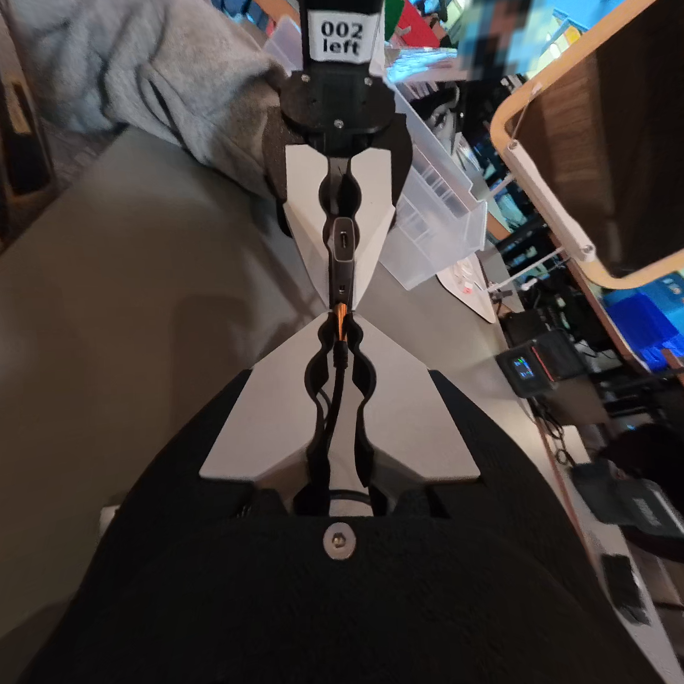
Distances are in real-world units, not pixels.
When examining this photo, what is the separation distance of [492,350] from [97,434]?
0.490 metres

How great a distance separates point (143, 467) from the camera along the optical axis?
0.455 feet

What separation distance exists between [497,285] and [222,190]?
488mm

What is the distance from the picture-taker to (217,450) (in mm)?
70

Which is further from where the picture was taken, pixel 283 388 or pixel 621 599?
pixel 621 599

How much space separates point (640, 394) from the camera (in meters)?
1.505

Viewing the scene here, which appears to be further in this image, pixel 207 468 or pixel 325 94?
pixel 325 94

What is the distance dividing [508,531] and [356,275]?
4.88 inches

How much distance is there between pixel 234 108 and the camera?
0.738 feet

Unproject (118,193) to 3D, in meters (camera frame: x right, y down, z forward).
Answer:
(-0.151, -0.100, 0.193)

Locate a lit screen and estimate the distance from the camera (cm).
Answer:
(525, 373), 42.8 cm

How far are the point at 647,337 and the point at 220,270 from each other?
194.2 cm

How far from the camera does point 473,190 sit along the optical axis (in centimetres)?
75.6

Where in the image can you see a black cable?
(335, 407)

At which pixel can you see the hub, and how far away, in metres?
(342,259), 0.129 metres

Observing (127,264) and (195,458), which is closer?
(195,458)

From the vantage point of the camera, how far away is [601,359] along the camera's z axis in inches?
100.31

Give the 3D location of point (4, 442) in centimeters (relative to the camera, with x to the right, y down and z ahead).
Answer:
(-13.7, 4.1, 11.6)

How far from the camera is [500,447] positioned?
7.1 cm

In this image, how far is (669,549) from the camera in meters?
1.325

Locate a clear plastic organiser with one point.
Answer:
(436, 229)
